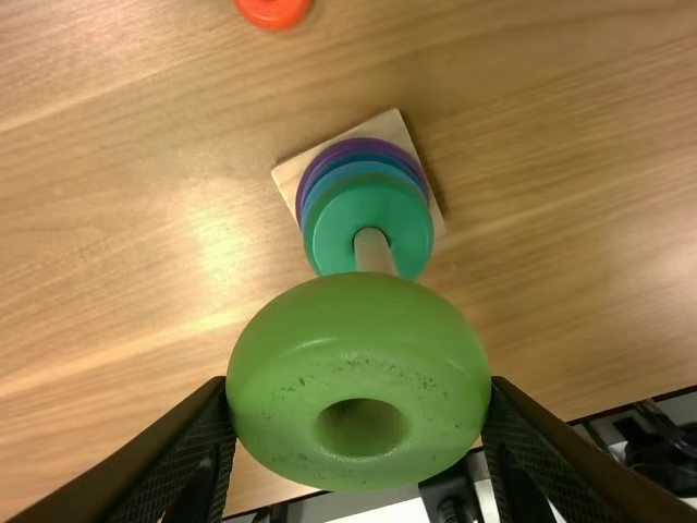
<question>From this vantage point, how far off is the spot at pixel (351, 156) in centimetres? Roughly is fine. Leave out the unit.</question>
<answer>21</answer>
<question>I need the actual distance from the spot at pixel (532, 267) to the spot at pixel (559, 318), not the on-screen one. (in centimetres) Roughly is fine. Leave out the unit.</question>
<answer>5</answer>
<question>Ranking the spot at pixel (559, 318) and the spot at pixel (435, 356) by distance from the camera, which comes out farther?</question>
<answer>spot at pixel (559, 318)</answer>
